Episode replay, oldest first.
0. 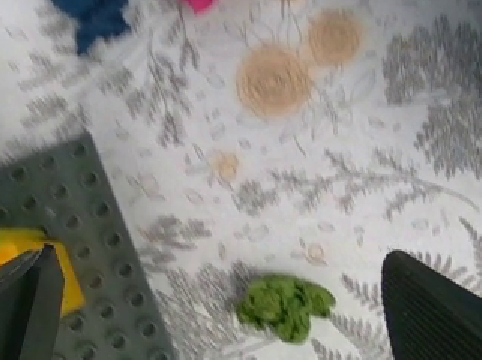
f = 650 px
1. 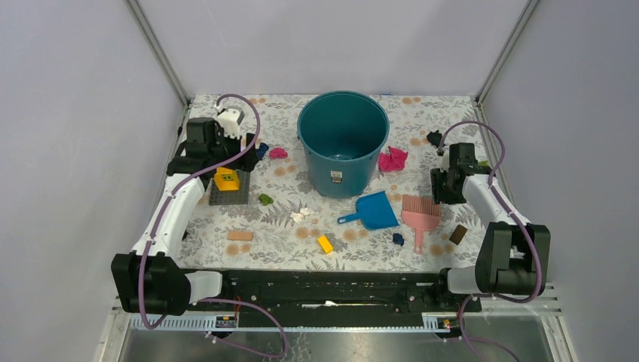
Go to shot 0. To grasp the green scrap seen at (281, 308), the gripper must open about 3.7cm.
